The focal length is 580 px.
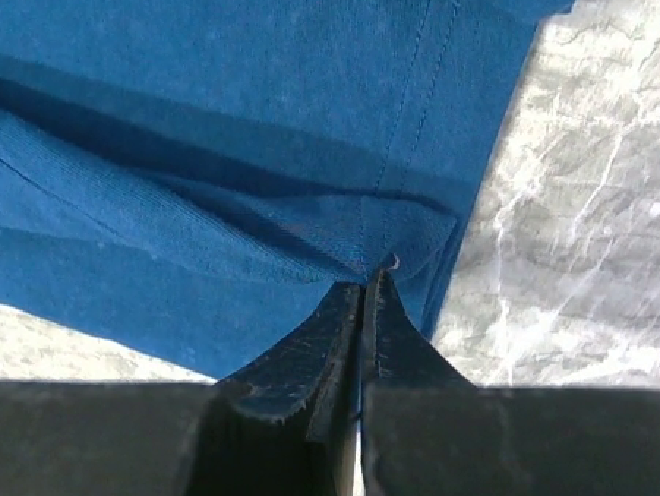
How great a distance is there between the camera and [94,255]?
0.645ft

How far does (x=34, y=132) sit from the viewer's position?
0.165 meters

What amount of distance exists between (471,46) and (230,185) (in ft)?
0.258

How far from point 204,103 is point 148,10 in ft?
0.089

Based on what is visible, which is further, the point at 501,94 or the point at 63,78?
the point at 63,78

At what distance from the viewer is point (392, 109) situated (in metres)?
0.144

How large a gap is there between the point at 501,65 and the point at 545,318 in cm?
7.4

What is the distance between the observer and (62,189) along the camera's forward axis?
0.526 feet

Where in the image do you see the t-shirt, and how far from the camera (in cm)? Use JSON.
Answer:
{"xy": [198, 40], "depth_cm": 15.3}

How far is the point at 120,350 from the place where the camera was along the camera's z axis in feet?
0.750

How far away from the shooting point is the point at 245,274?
0.157 m

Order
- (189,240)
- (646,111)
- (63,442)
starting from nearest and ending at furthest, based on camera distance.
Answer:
(63,442), (646,111), (189,240)

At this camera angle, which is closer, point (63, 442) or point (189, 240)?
point (63, 442)

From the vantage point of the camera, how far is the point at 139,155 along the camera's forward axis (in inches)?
6.91

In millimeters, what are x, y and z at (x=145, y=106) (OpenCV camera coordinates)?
(-52, -41, 167)

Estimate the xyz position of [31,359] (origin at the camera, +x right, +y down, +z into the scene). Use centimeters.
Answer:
(-12.1, 4.5, 24.9)

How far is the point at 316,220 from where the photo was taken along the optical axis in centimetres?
15.6

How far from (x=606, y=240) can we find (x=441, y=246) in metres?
0.043
